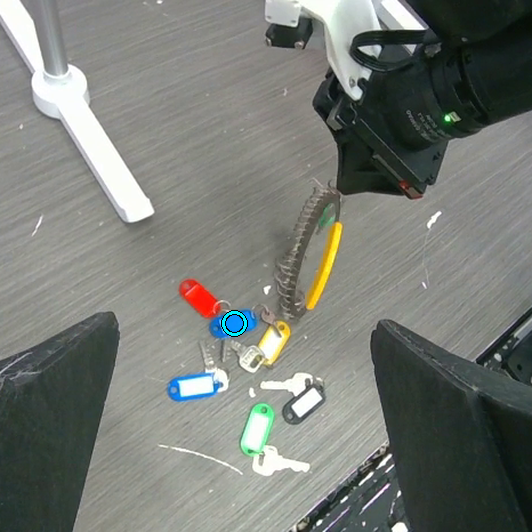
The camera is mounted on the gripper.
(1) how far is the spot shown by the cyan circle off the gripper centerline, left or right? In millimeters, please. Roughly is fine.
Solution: 14 millimetres to the left.
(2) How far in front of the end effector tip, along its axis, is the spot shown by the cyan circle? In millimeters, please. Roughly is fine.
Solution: Around 160 millimetres.
